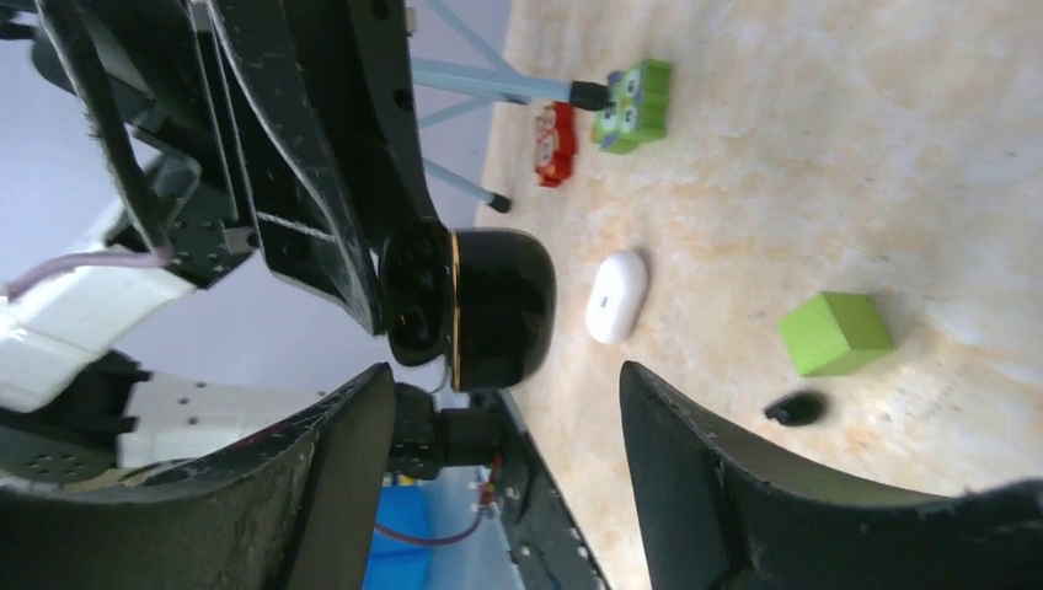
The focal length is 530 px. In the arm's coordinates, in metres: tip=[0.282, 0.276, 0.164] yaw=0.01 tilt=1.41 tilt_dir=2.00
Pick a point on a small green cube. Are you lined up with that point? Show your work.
Small green cube: pixel (834, 332)
Going straight down, the gripper lands at: (871, 389)
Error right in the image ≈ 0.008 m, ignoring height (the point only appears left of the landing spot because of the viewpoint)
Error up in the image ≈ 0.019 m
Image right, in the arm's axes = (cos(yaw), sin(yaw)) = (cos(0.01), sin(0.01)) = (1.000, 0.010)
Image up, in the arm's axes = (-sin(yaw), cos(yaw)) = (-0.010, 1.000)
Move = error right × image right + error up × image up = 0.008 × (1.000, 0.010) + 0.019 × (-0.010, 1.000) = (0.008, 0.019) m
Goal = tip + move = (0.282, 0.276) + (0.008, 0.019) = (0.290, 0.295) m
Distance to move = √(0.008² + 0.019²) = 0.021 m
Lined up (within 0.02 m)? 0.021 ≥ 0.02, so no
